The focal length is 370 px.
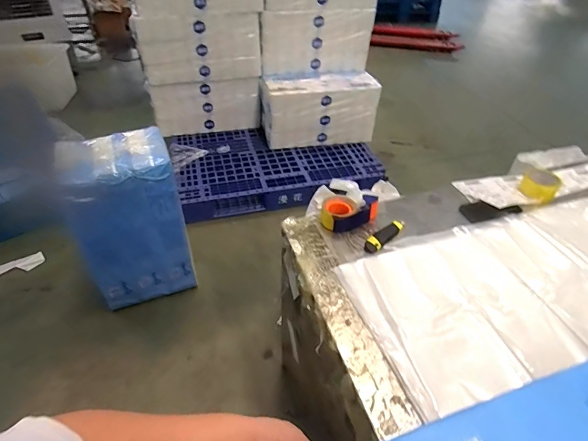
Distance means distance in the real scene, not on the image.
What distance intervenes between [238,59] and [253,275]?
58.18 inches

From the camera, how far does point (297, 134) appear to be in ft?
8.345

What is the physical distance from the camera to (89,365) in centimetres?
161.5

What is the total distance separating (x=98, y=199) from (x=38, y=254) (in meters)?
0.904

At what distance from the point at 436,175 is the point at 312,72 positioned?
114.5 cm

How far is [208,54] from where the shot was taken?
237.8 centimetres

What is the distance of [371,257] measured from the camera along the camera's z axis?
0.915m

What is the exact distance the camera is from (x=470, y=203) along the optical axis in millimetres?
1108

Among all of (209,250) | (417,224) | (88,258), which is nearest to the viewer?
(417,224)

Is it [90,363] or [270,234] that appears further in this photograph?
[270,234]

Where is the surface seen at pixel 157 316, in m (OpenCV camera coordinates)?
(-0.649, 0.458, 1.775)

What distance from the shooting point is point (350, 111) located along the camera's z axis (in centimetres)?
252.8

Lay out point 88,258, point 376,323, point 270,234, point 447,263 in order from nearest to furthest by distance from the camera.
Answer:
1. point 376,323
2. point 447,263
3. point 88,258
4. point 270,234

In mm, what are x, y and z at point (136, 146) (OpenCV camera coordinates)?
(-604, -283, 1428)

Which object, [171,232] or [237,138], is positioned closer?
[171,232]

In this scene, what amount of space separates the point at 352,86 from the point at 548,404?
7.676 ft

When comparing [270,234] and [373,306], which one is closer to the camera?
[373,306]

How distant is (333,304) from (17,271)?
6.112ft

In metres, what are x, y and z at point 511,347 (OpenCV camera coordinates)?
(0.439, 0.256, 0.750)

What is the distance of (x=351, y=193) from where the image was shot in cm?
124.2

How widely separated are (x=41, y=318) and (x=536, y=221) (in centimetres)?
192.2

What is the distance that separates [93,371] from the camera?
1.615 m

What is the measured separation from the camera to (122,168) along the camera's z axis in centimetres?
132.5
